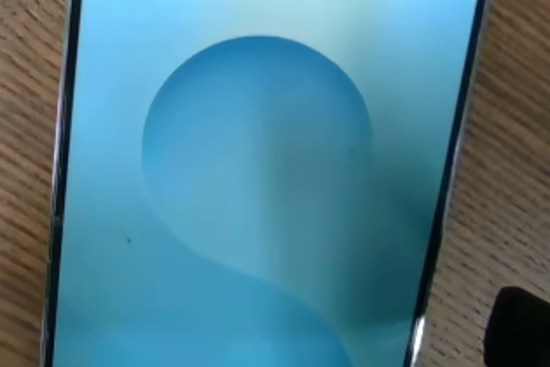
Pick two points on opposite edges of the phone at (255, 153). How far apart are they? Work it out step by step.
Physical size ≈ 7.3 cm
Edge pixels: (58, 139), (453, 168)
Size in the image = sqrt((453 - 58)^2 + (168 - 139)^2) = 396 px
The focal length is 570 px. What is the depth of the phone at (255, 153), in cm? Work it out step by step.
Distance = focal length * physical size / size in the image = 570 * 7.3 / 396 = 10.5 cm
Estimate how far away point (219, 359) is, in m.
0.108
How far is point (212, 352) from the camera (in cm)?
10.8
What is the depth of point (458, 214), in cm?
11.3
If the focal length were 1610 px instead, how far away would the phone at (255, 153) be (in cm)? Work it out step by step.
Distance = focal length * physical size / size in the image = 1610 * 7.3 / 396 = 29.7 cm
